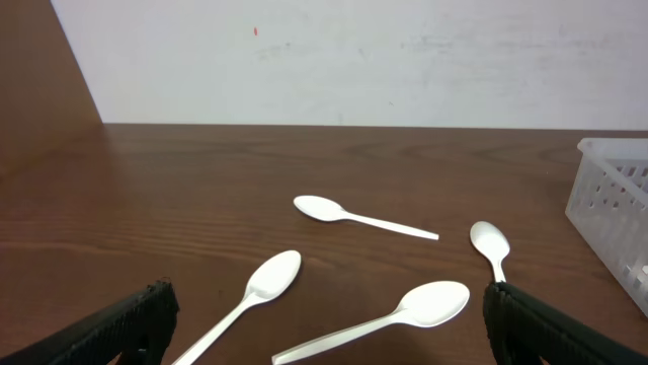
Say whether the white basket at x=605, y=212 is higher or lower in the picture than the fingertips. Higher
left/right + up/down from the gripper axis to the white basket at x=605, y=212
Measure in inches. Right: 10 in and down: 3 in
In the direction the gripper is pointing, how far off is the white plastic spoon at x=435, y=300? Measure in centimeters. 13 cm
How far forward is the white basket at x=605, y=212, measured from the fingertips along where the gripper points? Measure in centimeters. 19 cm
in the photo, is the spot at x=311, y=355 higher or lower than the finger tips Lower
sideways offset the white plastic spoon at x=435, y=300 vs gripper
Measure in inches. Right: 4 in
